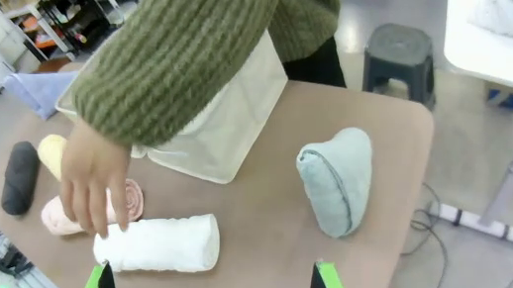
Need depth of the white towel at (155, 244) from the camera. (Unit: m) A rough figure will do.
0.55

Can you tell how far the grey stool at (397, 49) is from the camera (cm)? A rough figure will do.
126

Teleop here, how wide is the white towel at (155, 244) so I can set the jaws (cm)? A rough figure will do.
8

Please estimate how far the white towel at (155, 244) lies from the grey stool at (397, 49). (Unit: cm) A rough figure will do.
127

